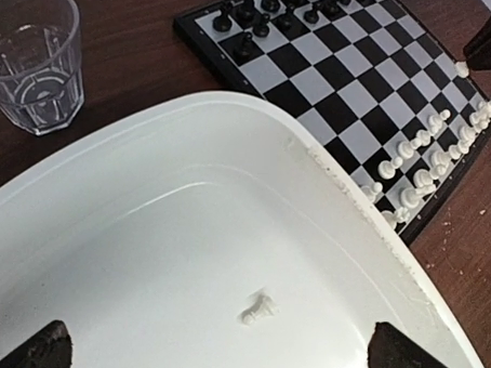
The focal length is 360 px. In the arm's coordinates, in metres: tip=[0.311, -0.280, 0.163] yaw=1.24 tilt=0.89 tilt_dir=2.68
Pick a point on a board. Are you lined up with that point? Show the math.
Board: pixel (362, 75)
Going straight down, the gripper lands at: (186, 333)
Error right in the image ≈ 0.157 m
Error up in the image ≈ 0.222 m
Image right, in the arm's axes = (cos(yaw), sin(yaw)) = (cos(1.24), sin(1.24)) = (0.325, 0.946)
Image up, in the arm's axes = (-sin(yaw), cos(yaw)) = (-0.946, 0.325)
Move = error right × image right + error up × image up = 0.157 × (0.325, 0.946) + 0.222 × (-0.946, 0.325) = (-0.159, 0.221) m
New position = tip + move = (0.311, -0.280) + (-0.159, 0.221) = (0.152, -0.059) m
Length of the move = √((-0.159)² + 0.221²) = 0.272 m
Lined up (within 0.02 m)? 0.272 ≥ 0.02, so no
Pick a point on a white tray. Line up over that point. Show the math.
White tray: pixel (141, 235)
Going straight down, the gripper lands at: (186, 333)
Error right in the image ≈ -0.033 m
Error up in the image ≈ 0.067 m
Image right, in the arm's axes = (cos(yaw), sin(yaw)) = (cos(1.24), sin(1.24)) = (0.325, 0.946)
Image up, in the arm's axes = (-sin(yaw), cos(yaw)) = (-0.946, 0.325)
Move = error right × image right + error up × image up = -0.033 × (0.325, 0.946) + 0.067 × (-0.946, 0.325) = (-0.074, -0.009) m
New position = tip + move = (0.311, -0.280) + (-0.074, -0.009) = (0.237, -0.289) m
Length of the move = √((-0.074)² + (-0.009)²) = 0.075 m
Lined up before the move (within 0.02 m)? 0.075 ≥ 0.02, so no
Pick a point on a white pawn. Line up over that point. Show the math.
White pawn: pixel (386, 169)
Going straight down, the gripper lands at: (186, 333)
Error right in the image ≈ 0.159 m
Error up in the image ≈ 0.122 m
Image right, in the arm's axes = (cos(yaw), sin(yaw)) = (cos(1.24), sin(1.24)) = (0.325, 0.946)
Image up, in the arm's axes = (-sin(yaw), cos(yaw)) = (-0.946, 0.325)
Move = error right × image right + error up × image up = 0.159 × (0.325, 0.946) + 0.122 × (-0.946, 0.325) = (-0.064, 0.190) m
New position = tip + move = (0.311, -0.280) + (-0.064, 0.190) = (0.247, -0.090) m
Length of the move = √((-0.064)² + 0.190²) = 0.200 m
Lined up before the move (within 0.02 m)? 0.200 ≥ 0.02, so no
